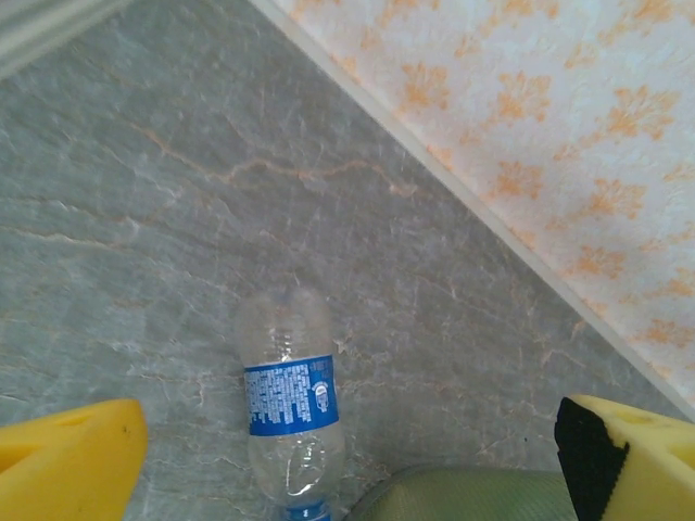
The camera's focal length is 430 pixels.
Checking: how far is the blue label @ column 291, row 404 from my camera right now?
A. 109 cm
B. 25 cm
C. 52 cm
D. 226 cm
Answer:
B
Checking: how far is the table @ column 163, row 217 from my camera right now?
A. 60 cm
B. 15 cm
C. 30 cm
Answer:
C
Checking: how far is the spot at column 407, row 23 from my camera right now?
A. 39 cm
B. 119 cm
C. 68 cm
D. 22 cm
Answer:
A
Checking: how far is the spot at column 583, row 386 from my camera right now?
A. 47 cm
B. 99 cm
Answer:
A
